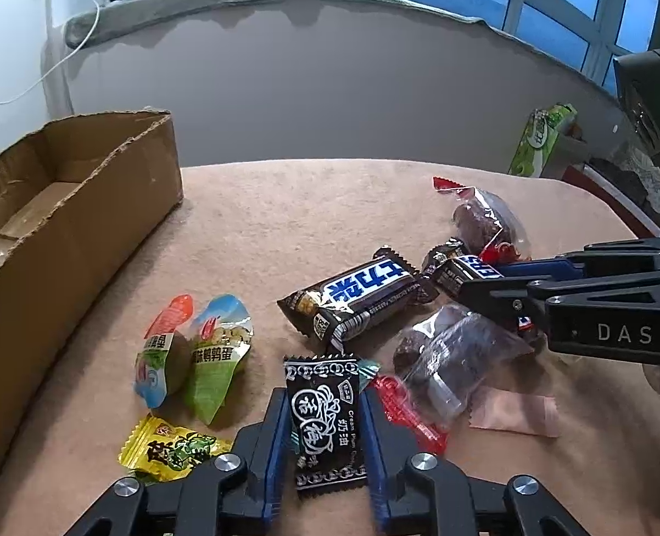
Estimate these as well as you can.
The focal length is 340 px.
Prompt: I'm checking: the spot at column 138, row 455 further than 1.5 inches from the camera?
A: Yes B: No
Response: A

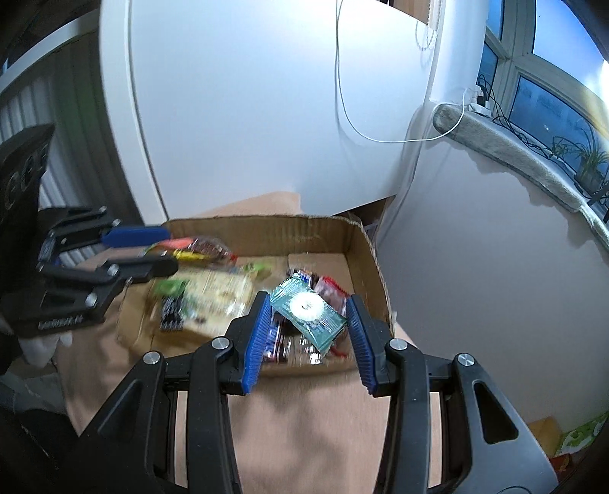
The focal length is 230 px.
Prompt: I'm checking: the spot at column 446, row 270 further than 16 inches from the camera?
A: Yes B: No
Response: A

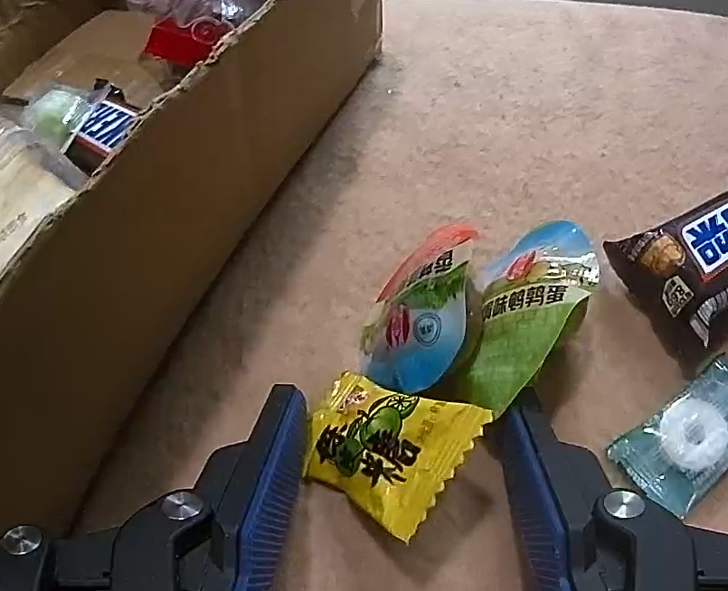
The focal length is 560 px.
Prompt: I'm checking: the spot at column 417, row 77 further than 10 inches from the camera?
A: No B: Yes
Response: A

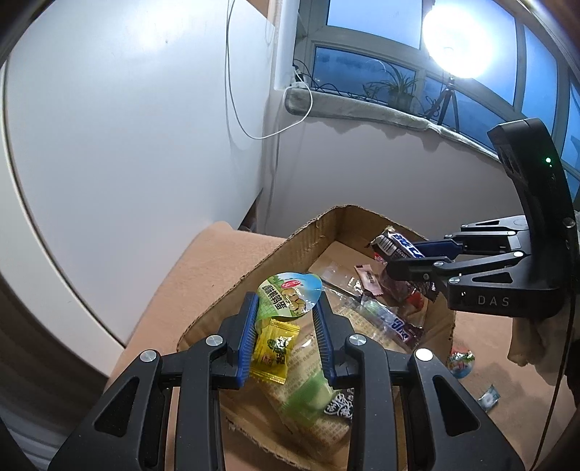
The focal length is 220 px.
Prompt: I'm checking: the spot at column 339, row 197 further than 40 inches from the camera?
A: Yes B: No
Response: B

